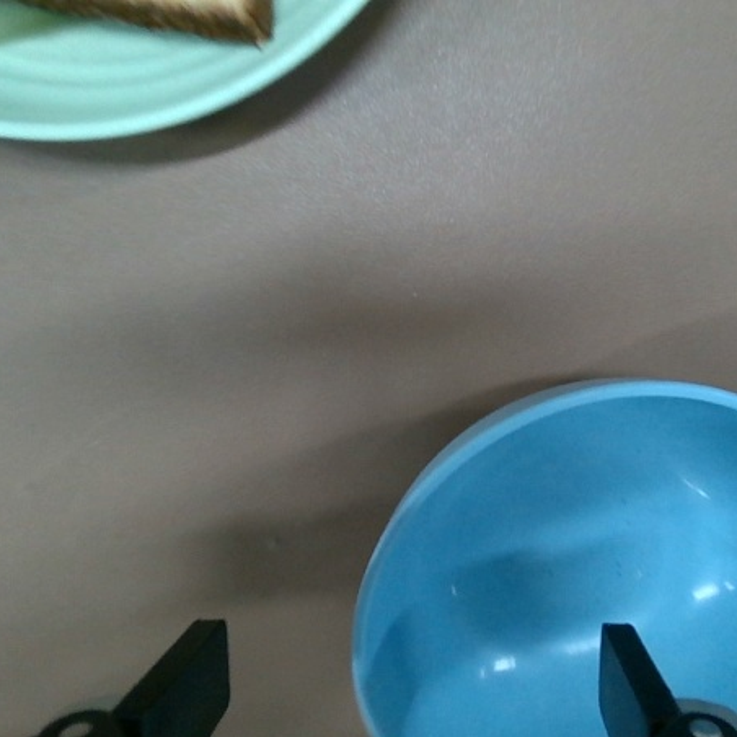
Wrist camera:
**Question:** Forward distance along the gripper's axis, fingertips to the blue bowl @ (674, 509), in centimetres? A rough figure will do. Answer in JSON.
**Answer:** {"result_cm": 3}

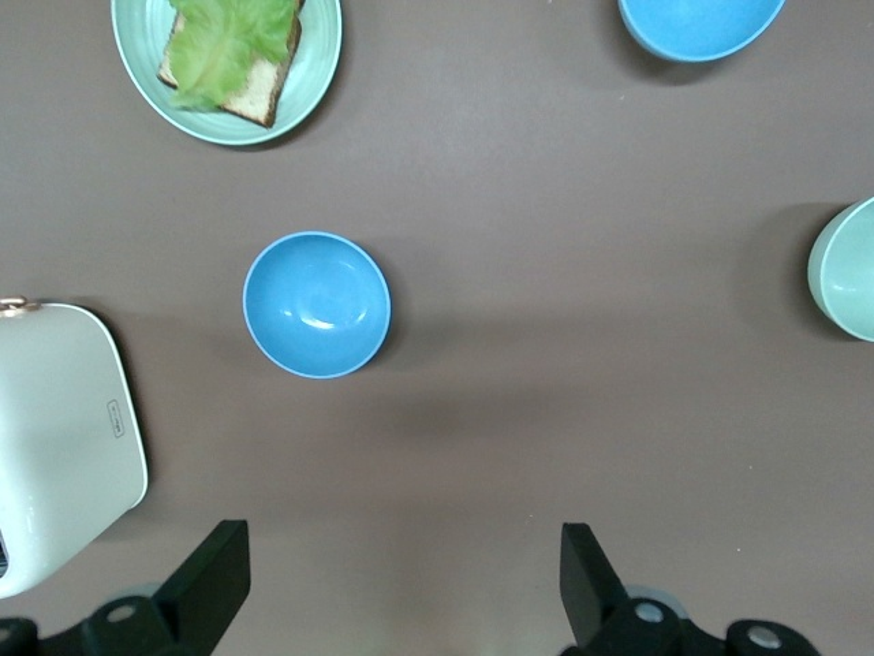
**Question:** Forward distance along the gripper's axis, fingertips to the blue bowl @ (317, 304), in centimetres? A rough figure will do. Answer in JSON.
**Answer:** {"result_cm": 36}

